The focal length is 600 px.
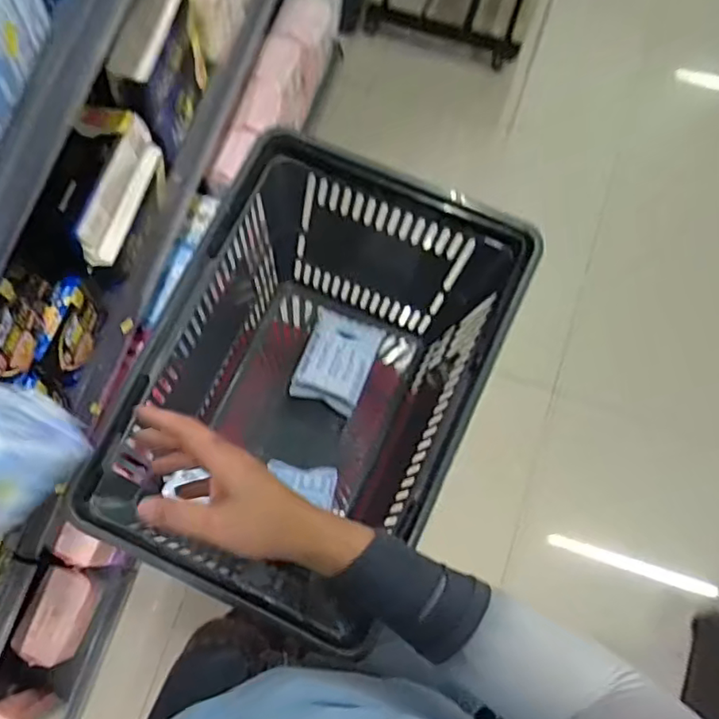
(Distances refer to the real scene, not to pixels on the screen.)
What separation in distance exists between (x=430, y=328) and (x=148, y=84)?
17.97 inches

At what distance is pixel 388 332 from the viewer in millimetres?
855

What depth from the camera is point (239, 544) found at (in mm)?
346

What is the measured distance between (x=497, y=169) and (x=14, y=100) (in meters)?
1.288

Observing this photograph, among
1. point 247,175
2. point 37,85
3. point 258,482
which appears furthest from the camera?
point 247,175

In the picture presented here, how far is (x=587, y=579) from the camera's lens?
4.089ft

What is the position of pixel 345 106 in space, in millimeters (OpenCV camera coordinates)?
(-64, -684, 1792)

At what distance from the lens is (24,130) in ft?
1.582

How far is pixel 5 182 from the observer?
1.553 ft

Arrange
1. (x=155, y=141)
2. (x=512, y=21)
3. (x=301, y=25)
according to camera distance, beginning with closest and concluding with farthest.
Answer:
(x=155, y=141) → (x=301, y=25) → (x=512, y=21)

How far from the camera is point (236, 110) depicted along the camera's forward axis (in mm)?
1034

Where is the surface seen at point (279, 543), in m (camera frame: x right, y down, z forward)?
(-0.050, 0.112, 0.347)

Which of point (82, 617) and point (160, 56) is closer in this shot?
point (160, 56)

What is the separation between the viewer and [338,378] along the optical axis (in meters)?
0.781

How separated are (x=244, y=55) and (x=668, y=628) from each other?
4.004 ft

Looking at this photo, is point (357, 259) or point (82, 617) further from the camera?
point (82, 617)

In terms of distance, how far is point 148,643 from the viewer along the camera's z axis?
1.125 meters

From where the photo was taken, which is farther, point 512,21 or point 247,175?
point 512,21

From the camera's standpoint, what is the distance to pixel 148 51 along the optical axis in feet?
2.264

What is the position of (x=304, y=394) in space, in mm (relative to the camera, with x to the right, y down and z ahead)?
(-80, 50, 794)

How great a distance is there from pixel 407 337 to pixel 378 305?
0.061 m

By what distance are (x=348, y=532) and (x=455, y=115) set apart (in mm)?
1441

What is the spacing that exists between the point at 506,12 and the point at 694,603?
1.367 m
